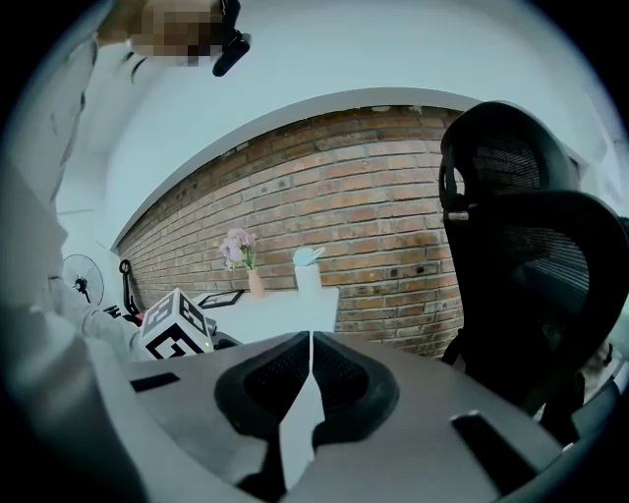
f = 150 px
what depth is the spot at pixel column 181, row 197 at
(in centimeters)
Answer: 68.8
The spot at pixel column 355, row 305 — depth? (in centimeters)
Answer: 57.5
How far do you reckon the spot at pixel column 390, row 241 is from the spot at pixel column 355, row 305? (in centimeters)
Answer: 28.6
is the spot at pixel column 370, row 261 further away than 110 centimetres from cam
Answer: No
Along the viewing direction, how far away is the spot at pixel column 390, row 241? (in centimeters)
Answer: 50.3
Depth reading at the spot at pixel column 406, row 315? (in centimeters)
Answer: 53.5
